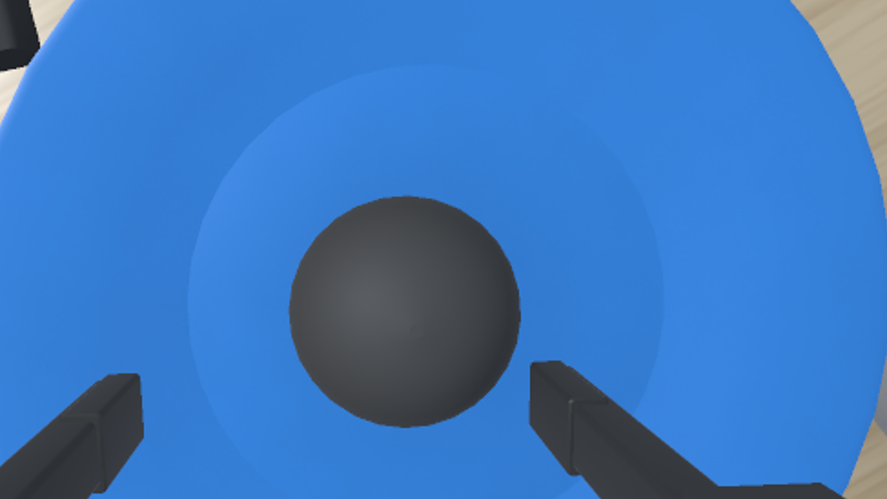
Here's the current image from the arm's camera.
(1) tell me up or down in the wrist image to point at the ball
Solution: Up.
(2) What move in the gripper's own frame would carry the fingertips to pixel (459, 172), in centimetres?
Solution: 3.5 centimeters right, then 5.5 centimeters up, then 3.7 centimeters forward.
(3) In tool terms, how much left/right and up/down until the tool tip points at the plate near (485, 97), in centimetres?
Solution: 4.3 centimeters right, then 7.6 centimeters up.
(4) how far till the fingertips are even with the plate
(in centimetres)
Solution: Approx. 3.8 centimeters.
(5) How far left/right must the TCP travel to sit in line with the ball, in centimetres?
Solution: 1.4 centimeters right.
